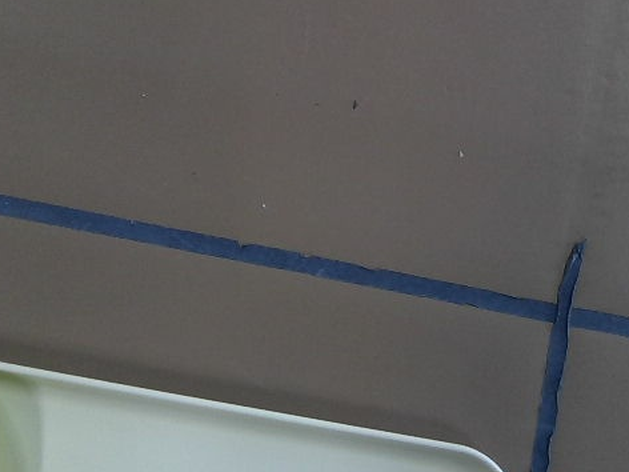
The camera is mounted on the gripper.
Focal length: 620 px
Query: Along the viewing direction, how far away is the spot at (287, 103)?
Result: roughly 13 in
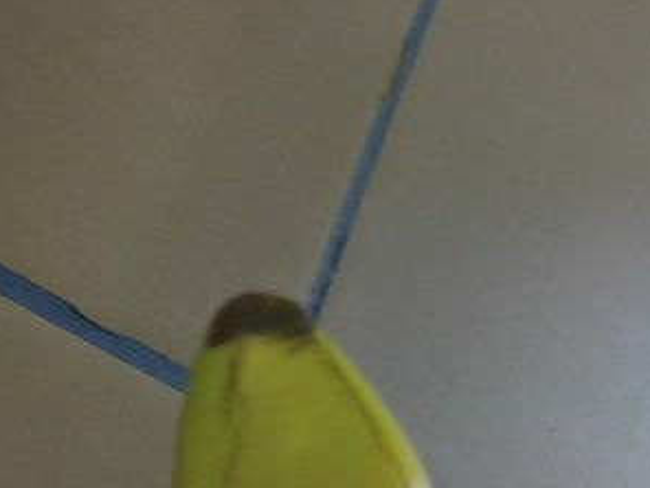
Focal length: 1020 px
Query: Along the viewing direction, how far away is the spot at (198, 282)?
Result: roughly 16 in
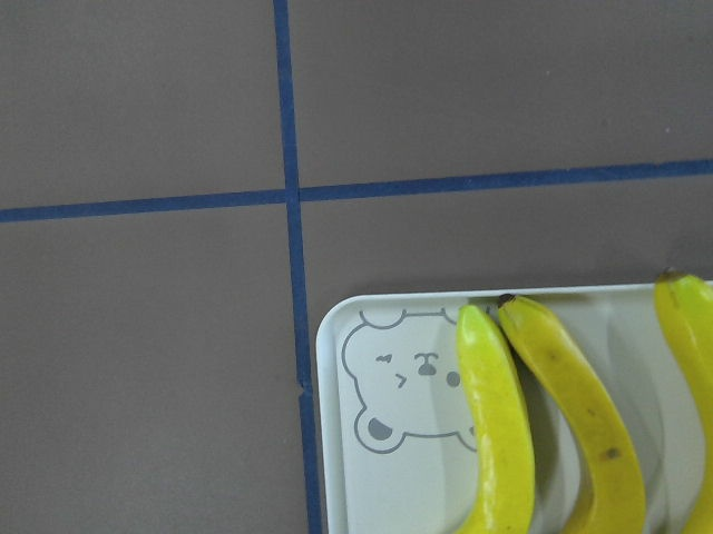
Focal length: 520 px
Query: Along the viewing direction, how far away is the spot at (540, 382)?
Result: roughly 12 in
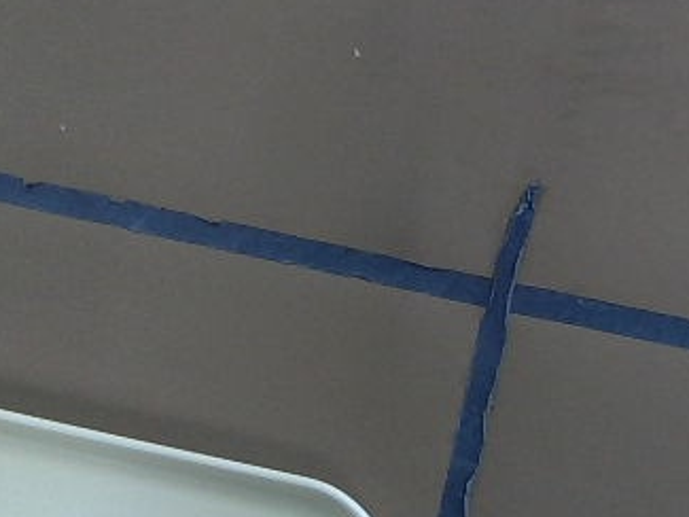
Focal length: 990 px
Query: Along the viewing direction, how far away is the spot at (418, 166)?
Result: roughly 13 in
